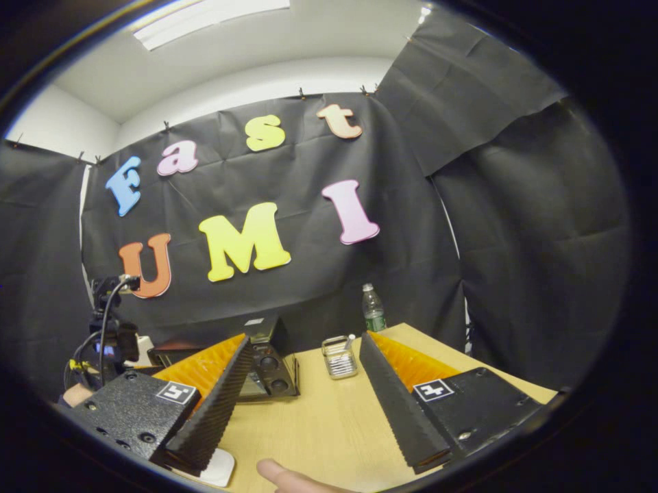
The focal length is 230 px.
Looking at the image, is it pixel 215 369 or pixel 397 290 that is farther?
pixel 397 290

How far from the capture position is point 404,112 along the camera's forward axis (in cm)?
89.4

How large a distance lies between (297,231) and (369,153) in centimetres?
55.0

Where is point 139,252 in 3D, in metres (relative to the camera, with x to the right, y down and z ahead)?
(-0.833, 0.024, 0.707)

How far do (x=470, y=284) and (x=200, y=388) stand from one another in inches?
40.60

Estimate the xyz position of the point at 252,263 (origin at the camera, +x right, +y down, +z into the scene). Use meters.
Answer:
(-0.307, 0.080, 0.847)

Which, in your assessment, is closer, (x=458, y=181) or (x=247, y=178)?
(x=458, y=181)

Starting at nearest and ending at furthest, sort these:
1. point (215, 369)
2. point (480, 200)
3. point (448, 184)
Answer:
1. point (215, 369)
2. point (480, 200)
3. point (448, 184)

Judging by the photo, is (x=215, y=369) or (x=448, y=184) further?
(x=448, y=184)

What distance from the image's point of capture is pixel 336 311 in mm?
846

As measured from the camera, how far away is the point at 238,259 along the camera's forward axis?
0.84 m

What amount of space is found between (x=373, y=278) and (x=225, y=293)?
2.013 ft

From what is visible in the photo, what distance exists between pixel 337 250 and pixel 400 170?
1.764ft

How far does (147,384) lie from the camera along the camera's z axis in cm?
5.0

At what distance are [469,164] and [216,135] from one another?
1178 mm

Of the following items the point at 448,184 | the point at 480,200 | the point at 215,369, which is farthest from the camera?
the point at 448,184

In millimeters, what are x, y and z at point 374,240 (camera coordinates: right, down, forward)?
(192, -28, 907)

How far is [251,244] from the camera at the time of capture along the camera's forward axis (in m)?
0.86

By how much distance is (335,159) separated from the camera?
956mm

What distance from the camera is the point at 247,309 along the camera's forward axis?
805 mm

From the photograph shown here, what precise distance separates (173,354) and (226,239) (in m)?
0.59

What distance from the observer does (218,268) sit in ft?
2.68

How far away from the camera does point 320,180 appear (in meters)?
0.94
